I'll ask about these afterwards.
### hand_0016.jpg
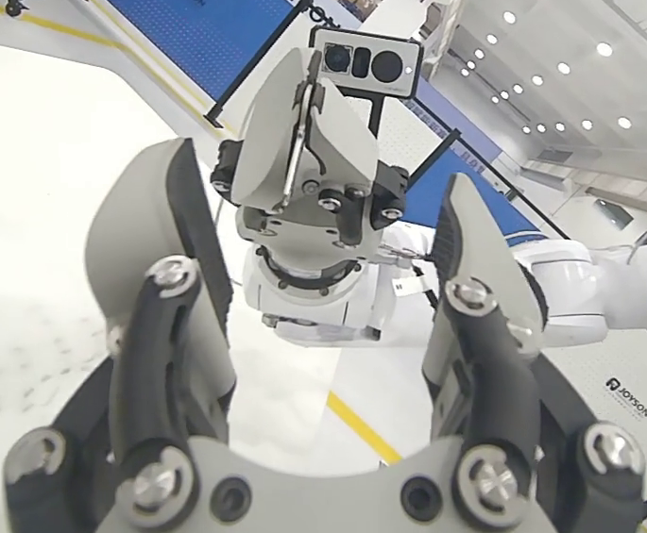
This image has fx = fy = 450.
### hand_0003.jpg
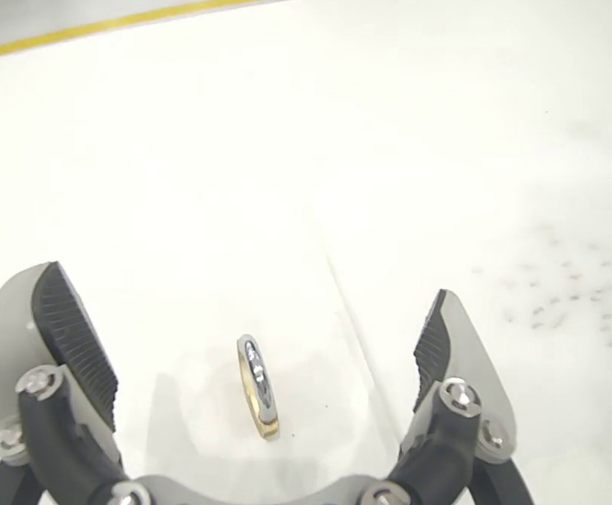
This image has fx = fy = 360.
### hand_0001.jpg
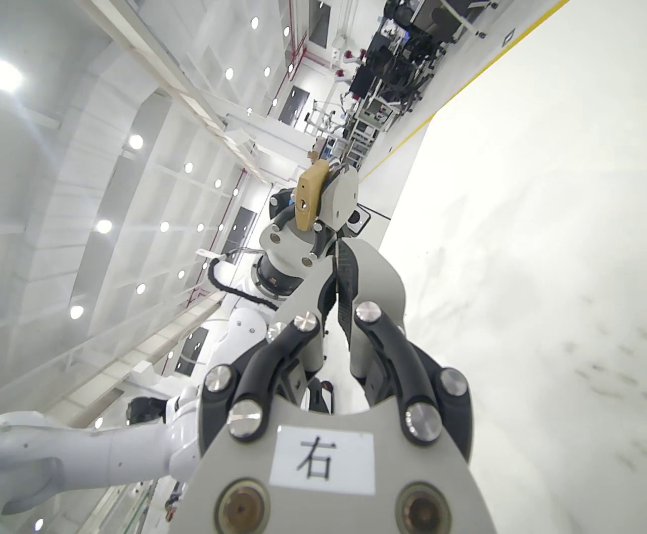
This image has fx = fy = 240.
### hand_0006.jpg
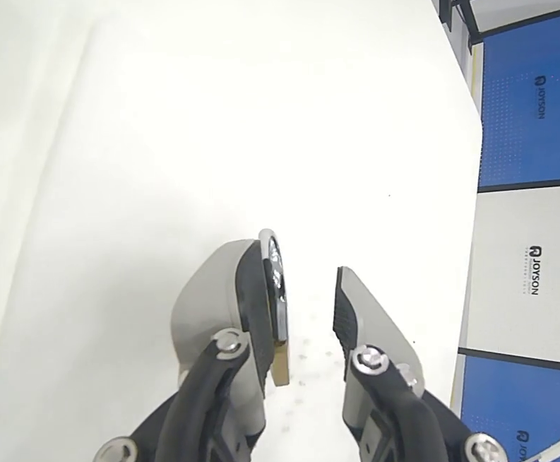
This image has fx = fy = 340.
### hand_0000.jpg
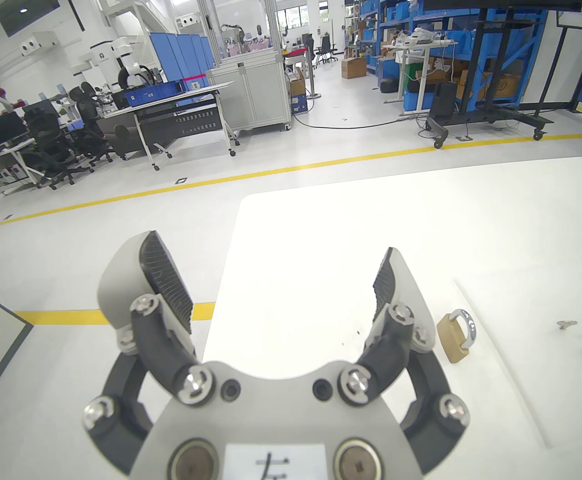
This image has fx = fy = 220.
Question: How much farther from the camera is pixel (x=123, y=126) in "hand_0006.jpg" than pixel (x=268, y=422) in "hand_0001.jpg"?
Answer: 76 millimeters

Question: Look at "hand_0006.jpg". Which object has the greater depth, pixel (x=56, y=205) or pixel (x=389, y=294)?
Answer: pixel (x=389, y=294)

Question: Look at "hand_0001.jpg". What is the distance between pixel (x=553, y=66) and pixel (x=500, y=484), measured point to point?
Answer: about 389 millimeters

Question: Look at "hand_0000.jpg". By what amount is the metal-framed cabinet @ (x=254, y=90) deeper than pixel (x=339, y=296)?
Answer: about 2478 millimeters

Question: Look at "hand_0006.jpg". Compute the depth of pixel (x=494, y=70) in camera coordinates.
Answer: about 3269 millimeters

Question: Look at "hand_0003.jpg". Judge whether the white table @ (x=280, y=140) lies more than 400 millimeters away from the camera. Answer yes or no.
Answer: no

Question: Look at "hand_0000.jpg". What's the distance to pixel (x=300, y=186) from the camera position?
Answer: about 1948 millimeters

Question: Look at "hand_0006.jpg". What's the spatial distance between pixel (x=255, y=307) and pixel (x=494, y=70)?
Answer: about 4125 millimeters

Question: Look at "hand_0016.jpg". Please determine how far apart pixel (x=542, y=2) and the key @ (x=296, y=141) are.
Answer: about 7321 millimeters

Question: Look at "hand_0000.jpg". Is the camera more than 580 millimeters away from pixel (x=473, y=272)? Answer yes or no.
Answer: no

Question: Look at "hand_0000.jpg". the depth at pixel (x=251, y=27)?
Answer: about 3204 millimeters

